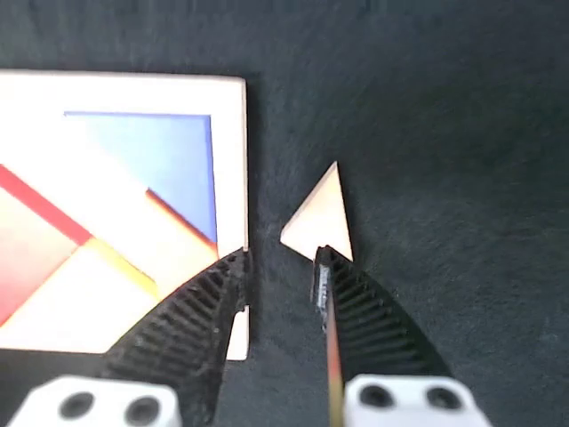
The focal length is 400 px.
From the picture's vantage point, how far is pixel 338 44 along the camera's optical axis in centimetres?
12.4

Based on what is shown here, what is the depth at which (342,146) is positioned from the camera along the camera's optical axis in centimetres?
13.9

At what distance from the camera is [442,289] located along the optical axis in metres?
0.168

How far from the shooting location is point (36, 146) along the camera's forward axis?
0.139 metres

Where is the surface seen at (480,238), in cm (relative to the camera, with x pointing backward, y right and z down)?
(-15.6, 7.7, 1.2)

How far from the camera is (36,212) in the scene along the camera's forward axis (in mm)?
149

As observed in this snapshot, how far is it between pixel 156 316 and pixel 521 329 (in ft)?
0.524

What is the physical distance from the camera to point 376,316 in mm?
99

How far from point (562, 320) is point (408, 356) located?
0.427 ft

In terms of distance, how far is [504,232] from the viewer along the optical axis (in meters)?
0.154

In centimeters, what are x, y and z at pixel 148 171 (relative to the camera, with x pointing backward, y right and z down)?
(-14.1, -4.6, -1.3)

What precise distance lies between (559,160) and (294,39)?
99mm

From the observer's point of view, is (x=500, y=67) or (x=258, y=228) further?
(x=258, y=228)

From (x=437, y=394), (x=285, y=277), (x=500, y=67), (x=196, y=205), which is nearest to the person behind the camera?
(x=437, y=394)

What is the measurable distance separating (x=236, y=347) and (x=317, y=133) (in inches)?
3.97

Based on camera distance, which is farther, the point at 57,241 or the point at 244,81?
the point at 57,241

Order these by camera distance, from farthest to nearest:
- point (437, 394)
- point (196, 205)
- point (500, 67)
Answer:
point (196, 205) > point (500, 67) > point (437, 394)

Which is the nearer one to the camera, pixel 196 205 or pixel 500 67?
pixel 500 67

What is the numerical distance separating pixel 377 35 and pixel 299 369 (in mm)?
150

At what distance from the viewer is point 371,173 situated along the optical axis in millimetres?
144

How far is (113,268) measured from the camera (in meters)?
0.161

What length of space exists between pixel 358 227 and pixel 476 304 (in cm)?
6.5

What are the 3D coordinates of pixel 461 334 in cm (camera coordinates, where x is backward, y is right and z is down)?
(-18.0, 8.1, 5.7)
